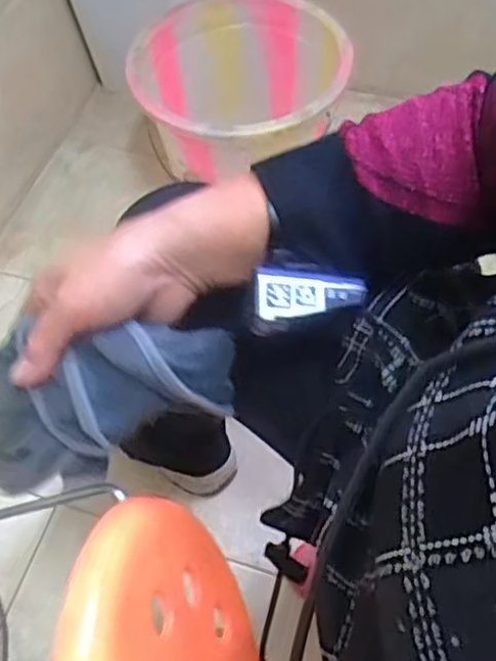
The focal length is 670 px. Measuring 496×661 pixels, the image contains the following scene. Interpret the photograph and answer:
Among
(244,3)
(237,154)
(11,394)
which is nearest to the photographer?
(11,394)

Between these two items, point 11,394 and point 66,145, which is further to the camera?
point 66,145

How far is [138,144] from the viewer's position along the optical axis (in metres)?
1.188

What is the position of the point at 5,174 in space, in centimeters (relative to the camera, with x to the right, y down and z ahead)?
(-40.2, -26.0, 110.0)

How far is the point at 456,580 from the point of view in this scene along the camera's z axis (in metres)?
0.199

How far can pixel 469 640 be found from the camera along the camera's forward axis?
195 millimetres

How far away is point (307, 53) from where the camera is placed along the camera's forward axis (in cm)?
103.2

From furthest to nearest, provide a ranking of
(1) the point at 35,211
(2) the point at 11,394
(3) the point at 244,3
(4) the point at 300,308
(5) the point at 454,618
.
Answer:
(1) the point at 35,211 → (3) the point at 244,3 → (2) the point at 11,394 → (4) the point at 300,308 → (5) the point at 454,618

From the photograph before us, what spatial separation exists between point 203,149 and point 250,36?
262mm

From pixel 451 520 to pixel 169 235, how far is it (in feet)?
0.768

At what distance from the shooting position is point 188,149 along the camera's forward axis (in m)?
0.909

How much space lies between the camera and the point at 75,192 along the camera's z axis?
1.186 metres

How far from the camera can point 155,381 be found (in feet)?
1.261

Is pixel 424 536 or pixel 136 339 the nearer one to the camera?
pixel 424 536

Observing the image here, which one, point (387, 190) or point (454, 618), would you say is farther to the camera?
point (387, 190)

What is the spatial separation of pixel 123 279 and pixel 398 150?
6.80 inches

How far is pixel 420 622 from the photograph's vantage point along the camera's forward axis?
0.209 m

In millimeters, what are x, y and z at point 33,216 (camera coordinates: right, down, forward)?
(-396, -212, 1228)

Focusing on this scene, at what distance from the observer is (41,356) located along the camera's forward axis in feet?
1.290

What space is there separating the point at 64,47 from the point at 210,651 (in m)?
1.053

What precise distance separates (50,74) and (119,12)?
160 millimetres

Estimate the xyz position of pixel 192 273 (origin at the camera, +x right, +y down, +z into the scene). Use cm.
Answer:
(-3.3, -3.4, 39.5)

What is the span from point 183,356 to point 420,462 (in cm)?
18.9
